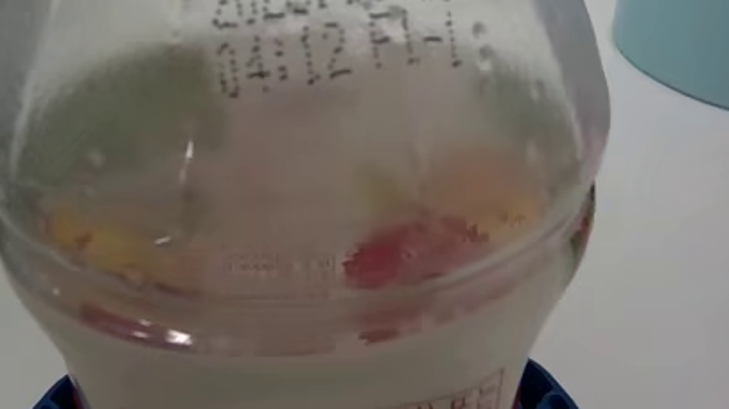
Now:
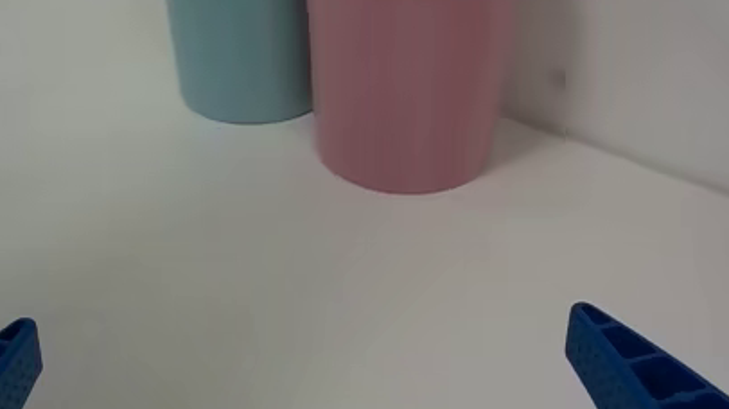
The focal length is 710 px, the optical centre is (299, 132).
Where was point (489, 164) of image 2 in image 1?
out of view
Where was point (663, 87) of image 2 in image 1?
out of view
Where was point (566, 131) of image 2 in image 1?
out of view
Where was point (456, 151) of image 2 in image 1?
out of view
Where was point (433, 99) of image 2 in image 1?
out of view
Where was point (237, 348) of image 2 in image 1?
out of view
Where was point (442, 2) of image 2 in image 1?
out of view
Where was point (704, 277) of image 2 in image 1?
out of view
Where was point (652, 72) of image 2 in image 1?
out of view
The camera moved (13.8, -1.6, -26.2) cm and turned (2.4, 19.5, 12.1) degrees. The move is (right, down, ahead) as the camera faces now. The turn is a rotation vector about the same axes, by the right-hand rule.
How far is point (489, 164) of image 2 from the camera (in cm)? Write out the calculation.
Match in image 1: out of view, so can't triangulate
Depth by eye ~ 56.9 cm
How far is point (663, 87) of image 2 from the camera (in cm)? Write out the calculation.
Match in image 1: out of view, so can't triangulate
Depth by eye ~ 53.2 cm
